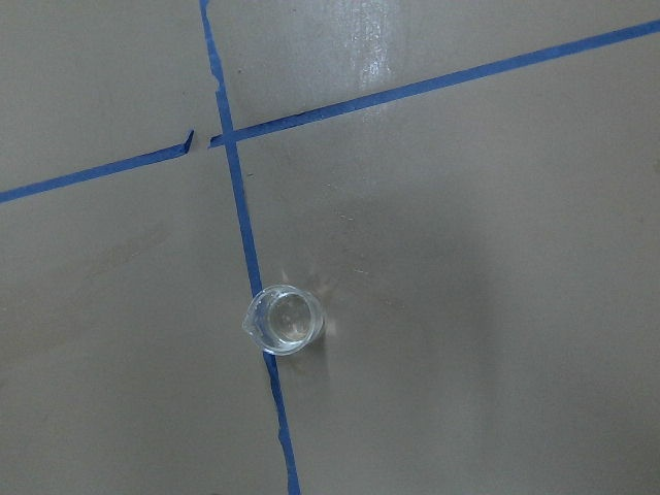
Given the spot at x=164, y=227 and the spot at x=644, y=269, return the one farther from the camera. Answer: spot at x=164, y=227
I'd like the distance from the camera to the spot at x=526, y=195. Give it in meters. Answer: 0.382
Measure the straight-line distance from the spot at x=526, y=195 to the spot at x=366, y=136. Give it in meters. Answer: 0.139
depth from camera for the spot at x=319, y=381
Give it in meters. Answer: 0.388
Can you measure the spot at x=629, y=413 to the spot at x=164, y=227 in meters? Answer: 0.401
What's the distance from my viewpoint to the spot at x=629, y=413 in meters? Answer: 0.355
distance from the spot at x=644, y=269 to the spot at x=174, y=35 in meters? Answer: 0.445
